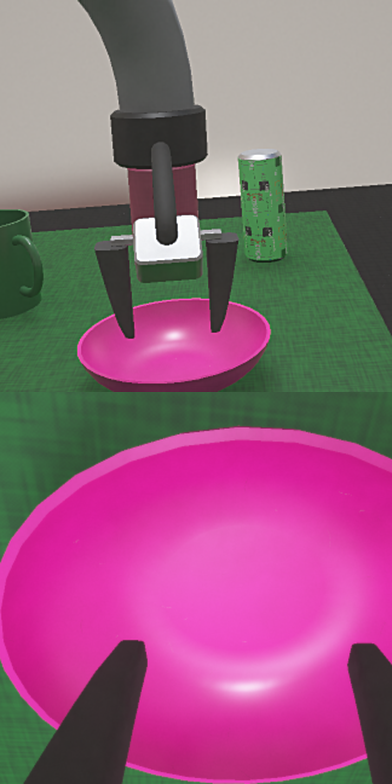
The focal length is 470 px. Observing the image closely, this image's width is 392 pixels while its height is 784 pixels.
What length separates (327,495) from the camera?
5.82 inches

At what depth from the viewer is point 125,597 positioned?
0.612 ft

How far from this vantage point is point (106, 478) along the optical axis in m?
0.130

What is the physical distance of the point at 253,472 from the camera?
143 millimetres

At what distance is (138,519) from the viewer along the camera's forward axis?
160mm

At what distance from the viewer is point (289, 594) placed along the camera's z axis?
0.183 metres

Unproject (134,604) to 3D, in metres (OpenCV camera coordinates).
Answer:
(-0.024, 0.006, 0.190)

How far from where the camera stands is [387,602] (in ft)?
0.573

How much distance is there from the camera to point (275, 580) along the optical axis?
0.179 metres

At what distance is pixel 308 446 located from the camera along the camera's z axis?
0.119m

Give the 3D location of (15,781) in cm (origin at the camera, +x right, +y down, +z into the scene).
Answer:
(-10.3, 11.1, 29.0)
